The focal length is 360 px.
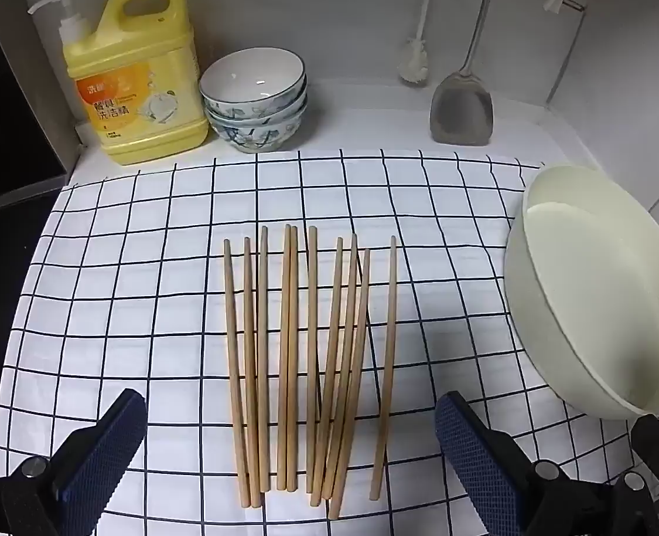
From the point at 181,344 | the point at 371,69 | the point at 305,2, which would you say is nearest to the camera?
the point at 181,344

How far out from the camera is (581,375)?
223 mm

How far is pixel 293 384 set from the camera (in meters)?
0.269

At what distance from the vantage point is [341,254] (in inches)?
13.31

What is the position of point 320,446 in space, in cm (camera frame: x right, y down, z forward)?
(-0.4, 13.2, 24.4)

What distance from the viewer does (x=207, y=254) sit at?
1.075 feet

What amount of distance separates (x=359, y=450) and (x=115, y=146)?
41.2 centimetres

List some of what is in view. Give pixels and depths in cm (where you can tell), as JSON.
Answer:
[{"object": "dark grid", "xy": [151, 275], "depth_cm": 31.1}, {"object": "yellow detergent jug", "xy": [139, 82], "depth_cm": 30.0}, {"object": "large cream basin", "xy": [602, 293]}, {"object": "metal spatula", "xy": [464, 99], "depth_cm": 39.4}]

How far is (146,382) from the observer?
258 mm

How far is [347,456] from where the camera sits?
0.243 meters

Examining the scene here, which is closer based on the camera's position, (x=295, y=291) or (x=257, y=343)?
(x=257, y=343)

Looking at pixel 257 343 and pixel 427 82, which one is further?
pixel 427 82

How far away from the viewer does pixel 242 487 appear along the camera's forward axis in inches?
8.71

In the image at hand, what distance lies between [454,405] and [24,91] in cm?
48.1

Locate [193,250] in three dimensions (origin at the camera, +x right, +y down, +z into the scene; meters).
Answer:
(-0.130, -0.018, 0.329)

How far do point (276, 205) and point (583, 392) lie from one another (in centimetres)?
34.0

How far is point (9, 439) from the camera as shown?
193mm
